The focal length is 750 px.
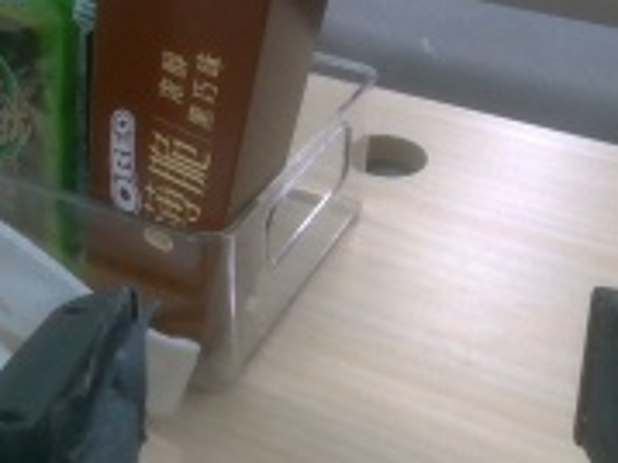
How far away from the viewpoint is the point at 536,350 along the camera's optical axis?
32.9cm

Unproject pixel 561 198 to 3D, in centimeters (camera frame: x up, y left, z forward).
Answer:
(1.8, -14.2, 42.8)

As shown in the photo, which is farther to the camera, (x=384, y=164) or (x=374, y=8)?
(x=374, y=8)

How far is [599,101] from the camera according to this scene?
77.16 inches

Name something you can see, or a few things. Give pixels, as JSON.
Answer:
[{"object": "clear bin", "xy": [288, 240]}]

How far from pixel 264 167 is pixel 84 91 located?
0.08 meters

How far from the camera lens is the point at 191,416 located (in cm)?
29.3

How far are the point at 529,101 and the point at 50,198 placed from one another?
181.7 centimetres

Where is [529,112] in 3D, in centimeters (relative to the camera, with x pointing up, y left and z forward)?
(29.2, -54.7, 189.9)

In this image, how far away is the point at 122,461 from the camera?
0.08 metres

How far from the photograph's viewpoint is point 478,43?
2.21 meters

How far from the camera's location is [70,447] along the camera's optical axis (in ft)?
0.23

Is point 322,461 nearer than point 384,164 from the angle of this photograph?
Yes

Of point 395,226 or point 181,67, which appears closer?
point 181,67

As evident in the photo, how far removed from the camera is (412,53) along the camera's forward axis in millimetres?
2139

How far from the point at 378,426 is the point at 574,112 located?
1.78 metres

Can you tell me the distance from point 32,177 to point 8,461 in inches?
10.16

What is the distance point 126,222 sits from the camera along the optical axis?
0.27 m
